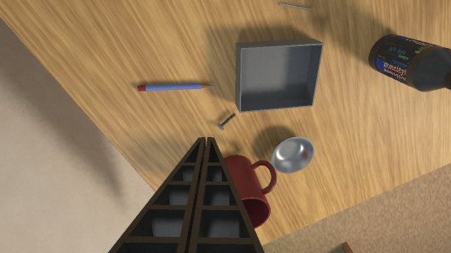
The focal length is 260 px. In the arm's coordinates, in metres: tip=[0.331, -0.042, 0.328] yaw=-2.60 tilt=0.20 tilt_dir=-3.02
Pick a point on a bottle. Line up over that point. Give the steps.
Bottle: pixel (420, 64)
Going straight down, the gripper lands at: (184, 37)
Gap right in the picture: about 0.310 m
Gap up in the picture: about -0.031 m
Picture right, in the arm's axes = (cos(yaw), sin(yaw)) = (cos(-2.60), sin(-2.60)) = (-0.857, -0.516)
Picture up, in the arm's axes = (-sin(yaw), cos(yaw)) = (0.516, -0.857)
Move = gap right * picture right + gap up * picture up = 0.310 * (-0.857, -0.516) + (-0.031) * (0.516, -0.857) = (-0.282, -0.133) m
Goal = tip + move = (0.331, -0.042) + (-0.282, -0.133) = (0.049, -0.175) m
Length of the move = sqrt((-0.282)^2 + (-0.133)^2) = 0.312 m
Lined up before moving (within 0.02 m)? 0.312 >= 0.02, so no
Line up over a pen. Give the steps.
Pen: pixel (172, 86)
Going straight down, the gripper lands at: (184, 37)
Gap right in the picture: about -0.026 m
Gap up in the picture: about -0.072 m
Picture right, in the arm's axes = (cos(yaw), sin(yaw)) = (cos(-2.60), sin(-2.60)) = (-0.857, -0.516)
Picture up, in the arm's axes = (-sin(yaw), cos(yaw)) = (0.516, -0.857)
Move = gap right * picture right + gap up * picture up = -0.026 * (-0.857, -0.516) + (-0.072) * (0.516, -0.857) = (-0.015, 0.075) m
Goal = tip + move = (0.331, -0.042) + (-0.015, 0.075) = (0.316, 0.033) m
Length of the move = sqrt((-0.015)^2 + 0.075^2) = 0.076 m
Lined up before moving (within 0.02 m)? 0.076 >= 0.02, so no
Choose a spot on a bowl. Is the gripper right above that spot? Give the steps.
Bowl: pixel (292, 155)
Going straight down, the gripper lands at: (184, 37)
Gap right in the picture: about 0.195 m
Gap up in the picture: about -0.236 m
Picture right, in the arm's axes = (cos(yaw), sin(yaw)) = (cos(-2.60), sin(-2.60)) = (-0.857, -0.516)
Picture up, in the arm's axes = (-sin(yaw), cos(yaw)) = (0.516, -0.857)
Move = gap right * picture right + gap up * picture up = 0.195 * (-0.857, -0.516) + (-0.236) * (0.516, -0.857) = (-0.289, 0.102) m
Goal = tip + move = (0.331, -0.042) + (-0.289, 0.102) = (0.042, 0.060) m
Length of the move = sqrt((-0.289)^2 + 0.102^2) = 0.306 m
Lined up (within 0.02 m)? 0.306 >= 0.02, so no
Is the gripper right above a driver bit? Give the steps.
Driver bit: pixel (295, 6)
Going straight down, the gripper lands at: (184, 37)
Gap right in the picture: about 0.164 m
Gap up in the picture: about 0.037 m
Picture right, in the arm's axes = (cos(yaw), sin(yaw)) = (cos(-2.60), sin(-2.60)) = (-0.857, -0.516)
Picture up, in the arm's axes = (-sin(yaw), cos(yaw)) = (0.516, -0.857)
Move = gap right * picture right + gap up * picture up = 0.164 * (-0.857, -0.516) + 0.037 * (0.516, -0.857) = (-0.121, -0.116) m
Goal = tip + move = (0.331, -0.042) + (-0.121, -0.116) = (0.210, -0.158) m
Length of the move = sqrt((-0.121)^2 + (-0.116)^2) = 0.168 m
Lined up (within 0.02 m)? 0.168 >= 0.02, so no
